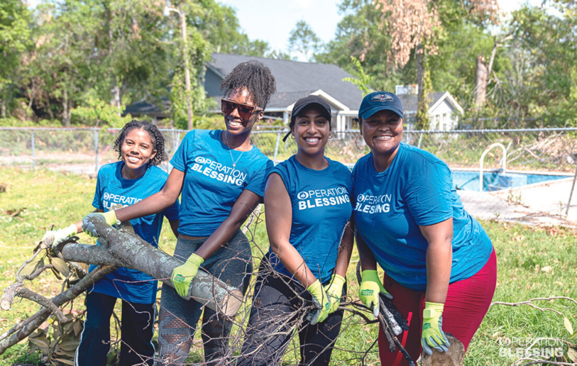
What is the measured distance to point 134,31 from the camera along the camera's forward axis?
25.6 metres

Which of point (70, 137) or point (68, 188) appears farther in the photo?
point (70, 137)

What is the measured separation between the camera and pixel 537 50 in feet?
75.2

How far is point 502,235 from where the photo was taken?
19.7ft

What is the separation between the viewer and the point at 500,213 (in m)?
7.26

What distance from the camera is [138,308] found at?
2.81 m

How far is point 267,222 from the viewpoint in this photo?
220cm

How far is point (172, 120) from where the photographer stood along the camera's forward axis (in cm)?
2575

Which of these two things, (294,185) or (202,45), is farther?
(202,45)

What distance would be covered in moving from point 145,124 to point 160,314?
1369mm

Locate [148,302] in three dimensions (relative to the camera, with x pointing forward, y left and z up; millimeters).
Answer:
(2812, 908, -773)

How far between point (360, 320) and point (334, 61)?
158 ft

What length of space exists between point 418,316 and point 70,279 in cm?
261

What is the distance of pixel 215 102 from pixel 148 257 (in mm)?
24796

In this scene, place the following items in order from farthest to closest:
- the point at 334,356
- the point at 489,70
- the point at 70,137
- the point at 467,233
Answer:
the point at 489,70 > the point at 70,137 > the point at 334,356 > the point at 467,233

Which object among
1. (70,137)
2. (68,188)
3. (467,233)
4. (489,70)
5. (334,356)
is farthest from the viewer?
(489,70)

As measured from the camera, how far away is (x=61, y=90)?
27.4 meters

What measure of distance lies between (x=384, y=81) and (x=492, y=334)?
35300mm

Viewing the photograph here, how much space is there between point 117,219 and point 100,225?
14 cm

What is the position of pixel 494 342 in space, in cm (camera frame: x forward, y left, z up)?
(331, -157, -122)

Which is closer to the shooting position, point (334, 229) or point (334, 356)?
point (334, 229)

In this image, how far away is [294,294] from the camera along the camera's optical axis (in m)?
2.29

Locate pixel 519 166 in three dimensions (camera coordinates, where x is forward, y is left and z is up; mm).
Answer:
(10938, -5825, 423)
